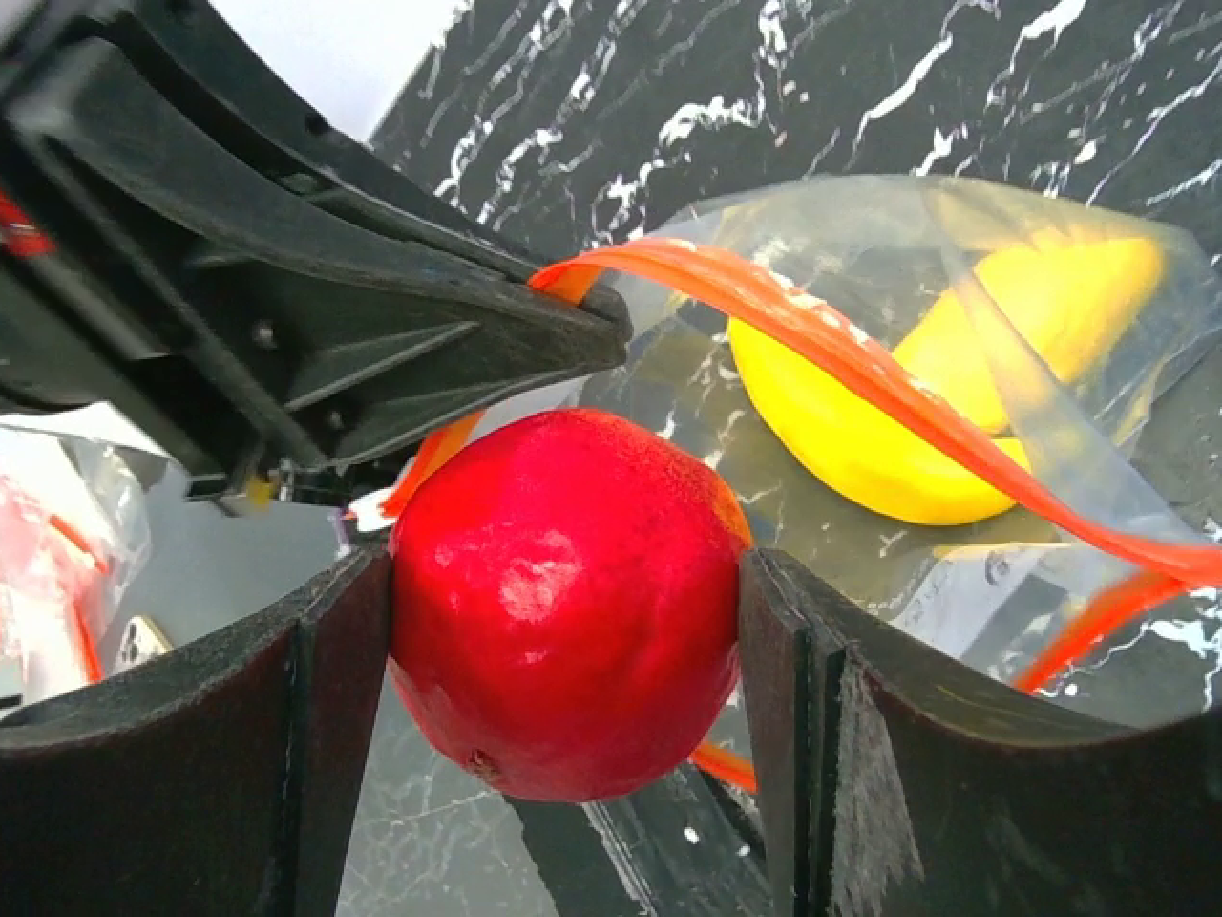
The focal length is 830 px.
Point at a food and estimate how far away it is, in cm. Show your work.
Location: (569, 533)
Opposite edges: (544, 800), (582, 410)
Size in the image = √((582 − 544)² + (800 − 410)²) = 392 px
True size ≈ 6.8 cm
Distance from the camera = focal length × true size ÷ size in the image = 830 × 6.8 ÷ 392 = 14.4 cm
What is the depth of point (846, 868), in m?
0.087
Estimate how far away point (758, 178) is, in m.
0.438
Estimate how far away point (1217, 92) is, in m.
0.323
